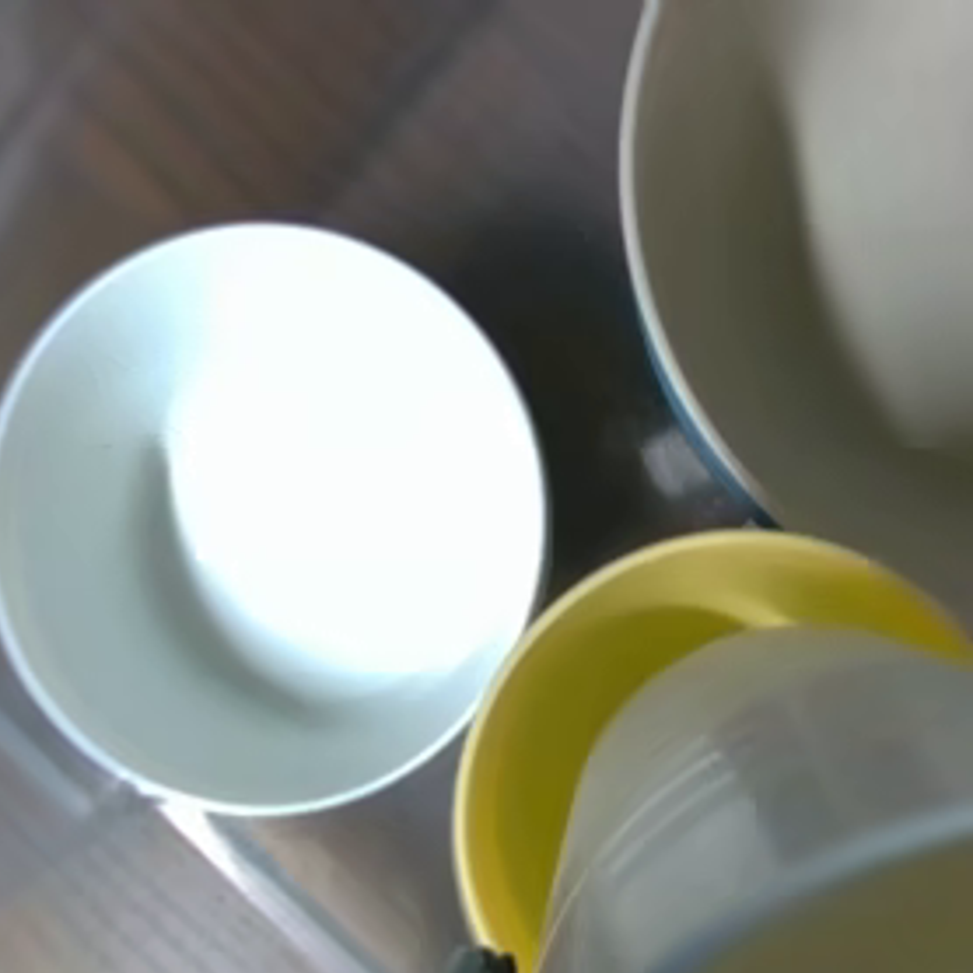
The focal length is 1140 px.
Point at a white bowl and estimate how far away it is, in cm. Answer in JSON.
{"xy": [264, 502], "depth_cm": 27.8}
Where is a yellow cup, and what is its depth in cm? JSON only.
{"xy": [698, 589], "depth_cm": 16.7}
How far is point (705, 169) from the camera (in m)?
0.216
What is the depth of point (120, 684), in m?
0.253
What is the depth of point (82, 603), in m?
0.255
